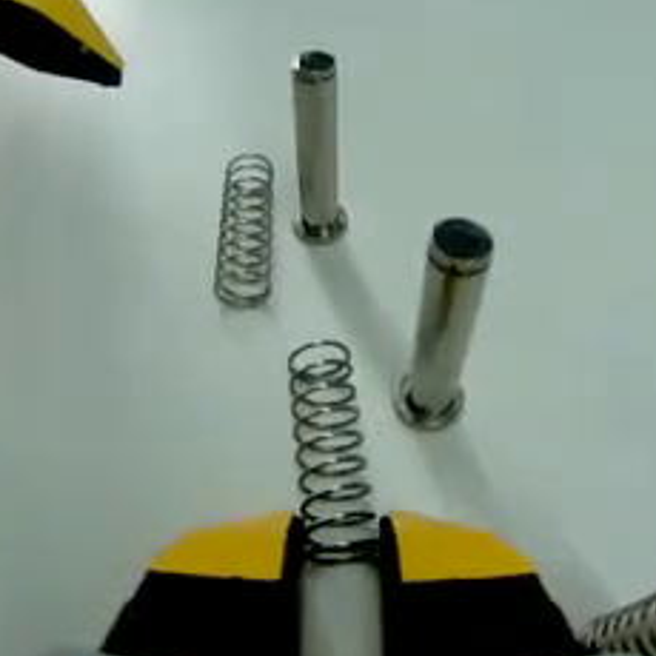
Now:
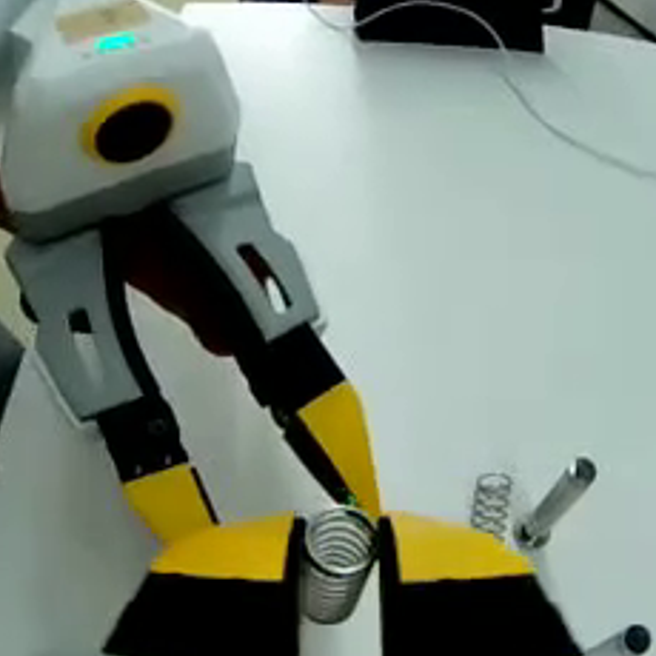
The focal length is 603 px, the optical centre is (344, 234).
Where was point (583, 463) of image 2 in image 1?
[311, 55]
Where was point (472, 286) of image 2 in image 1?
[220, 24]
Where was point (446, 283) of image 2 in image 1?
[190, 29]
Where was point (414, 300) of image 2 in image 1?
[152, 50]
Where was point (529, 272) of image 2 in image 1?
[288, 0]
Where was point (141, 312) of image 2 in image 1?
out of view
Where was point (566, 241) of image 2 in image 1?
out of view
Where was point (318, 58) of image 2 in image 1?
out of view
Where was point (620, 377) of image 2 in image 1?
[415, 59]
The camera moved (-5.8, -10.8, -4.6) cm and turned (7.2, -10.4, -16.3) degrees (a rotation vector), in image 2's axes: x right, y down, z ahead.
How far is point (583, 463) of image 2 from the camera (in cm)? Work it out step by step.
In image 1: (311, 55)
Lens distortion: too large to triangulate
Depth: about 19.7 cm
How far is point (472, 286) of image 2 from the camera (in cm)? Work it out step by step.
In image 1: (220, 24)
Lens distortion: too large to triangulate
Depth: about 35.4 cm
